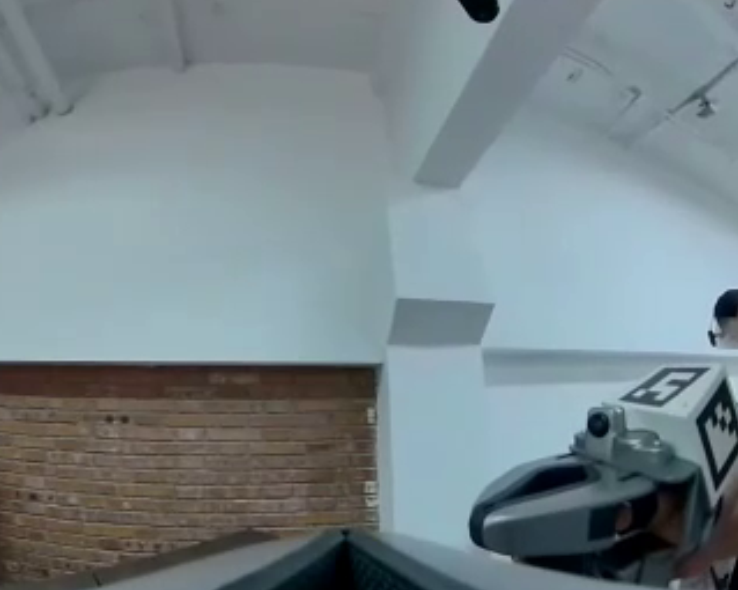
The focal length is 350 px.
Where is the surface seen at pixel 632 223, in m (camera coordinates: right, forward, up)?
(1.704, 2.037, 0.516)

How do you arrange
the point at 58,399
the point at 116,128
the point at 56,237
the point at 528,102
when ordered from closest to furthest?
1. the point at 58,399
2. the point at 56,237
3. the point at 116,128
4. the point at 528,102

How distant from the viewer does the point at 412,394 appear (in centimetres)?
127.7

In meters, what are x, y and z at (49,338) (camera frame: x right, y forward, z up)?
(-1.278, 1.079, -0.127)

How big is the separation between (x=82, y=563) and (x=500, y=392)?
199.7 cm

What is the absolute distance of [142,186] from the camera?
139.3 cm

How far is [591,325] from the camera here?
166.4 centimetres

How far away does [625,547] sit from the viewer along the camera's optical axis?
5.40 inches

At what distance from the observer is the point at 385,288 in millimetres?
1333

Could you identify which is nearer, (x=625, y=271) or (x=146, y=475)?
(x=146, y=475)

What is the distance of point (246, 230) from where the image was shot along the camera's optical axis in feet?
4.67

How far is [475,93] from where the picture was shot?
3.472ft

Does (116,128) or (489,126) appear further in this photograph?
(116,128)

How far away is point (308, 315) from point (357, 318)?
0.20 m

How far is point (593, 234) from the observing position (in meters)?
1.88

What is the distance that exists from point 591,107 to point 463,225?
63.70 inches

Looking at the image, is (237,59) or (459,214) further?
(237,59)

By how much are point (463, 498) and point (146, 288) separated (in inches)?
59.18

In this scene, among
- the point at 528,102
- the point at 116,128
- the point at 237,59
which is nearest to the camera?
the point at 116,128

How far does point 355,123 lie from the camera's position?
5.795 ft

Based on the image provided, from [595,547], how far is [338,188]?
1.61m

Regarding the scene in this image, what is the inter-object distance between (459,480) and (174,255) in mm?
1447

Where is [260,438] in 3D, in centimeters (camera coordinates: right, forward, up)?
(-43.6, 127.9, -57.2)
